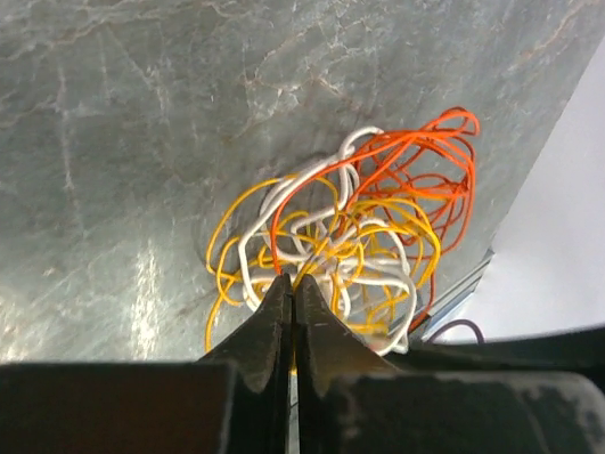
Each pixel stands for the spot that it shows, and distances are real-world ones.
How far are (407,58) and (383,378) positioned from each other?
8.04 inches

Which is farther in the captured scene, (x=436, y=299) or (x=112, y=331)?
(x=436, y=299)

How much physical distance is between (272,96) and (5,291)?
0.10m

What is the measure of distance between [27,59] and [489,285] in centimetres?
68.3

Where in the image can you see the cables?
(350, 229)

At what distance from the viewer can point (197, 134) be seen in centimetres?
14.2

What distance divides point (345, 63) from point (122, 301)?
0.12 metres

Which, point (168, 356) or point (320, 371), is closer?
point (320, 371)

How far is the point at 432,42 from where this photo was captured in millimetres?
221

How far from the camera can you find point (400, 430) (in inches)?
1.22

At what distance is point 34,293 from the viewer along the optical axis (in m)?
0.13

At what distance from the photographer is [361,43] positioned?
0.591 ft

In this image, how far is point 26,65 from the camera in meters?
0.10

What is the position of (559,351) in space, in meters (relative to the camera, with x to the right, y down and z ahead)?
(0.123, 0.060, 0.212)

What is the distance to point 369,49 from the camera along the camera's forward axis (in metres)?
0.19

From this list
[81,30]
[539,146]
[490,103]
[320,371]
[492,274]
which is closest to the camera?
[320,371]

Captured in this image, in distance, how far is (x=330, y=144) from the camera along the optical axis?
0.20 metres

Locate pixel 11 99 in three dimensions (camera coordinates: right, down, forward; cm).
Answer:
(-6.5, -2.8, 9.8)
